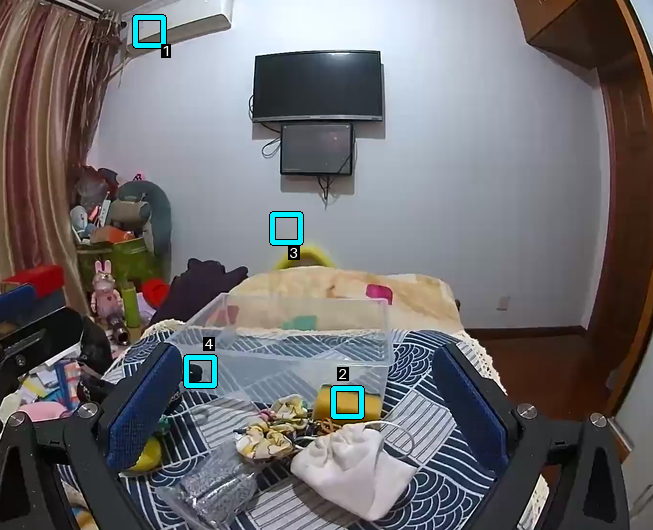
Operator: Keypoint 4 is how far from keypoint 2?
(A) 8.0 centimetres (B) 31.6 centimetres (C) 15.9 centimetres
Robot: C
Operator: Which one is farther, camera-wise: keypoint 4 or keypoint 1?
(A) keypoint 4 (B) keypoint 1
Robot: B
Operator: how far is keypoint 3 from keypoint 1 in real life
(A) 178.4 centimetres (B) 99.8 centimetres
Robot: A
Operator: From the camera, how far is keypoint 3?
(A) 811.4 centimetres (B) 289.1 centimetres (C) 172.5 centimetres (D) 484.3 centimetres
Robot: C
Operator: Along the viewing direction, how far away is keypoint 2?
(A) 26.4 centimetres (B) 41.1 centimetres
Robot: A
